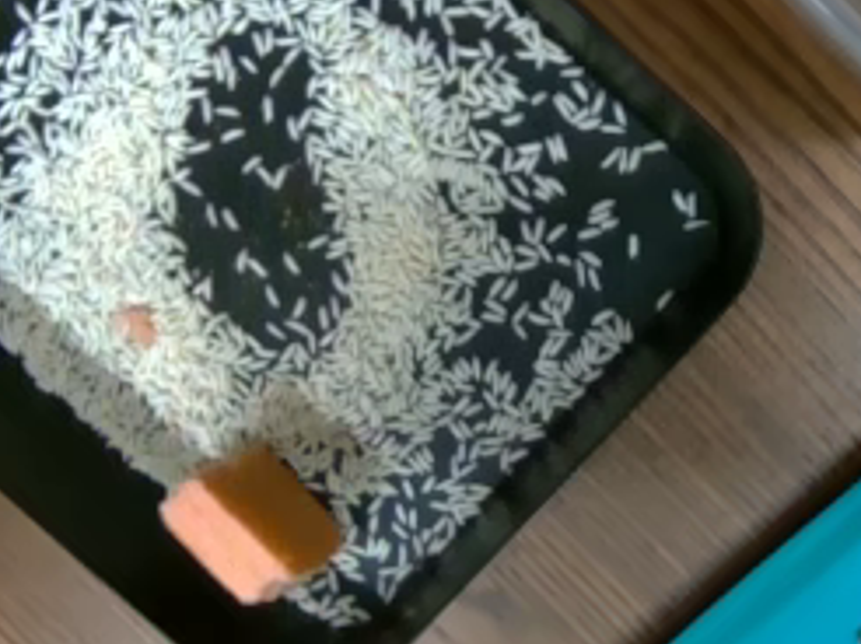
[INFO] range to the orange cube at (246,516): 28.9 centimetres
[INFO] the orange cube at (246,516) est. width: 3.6 centimetres
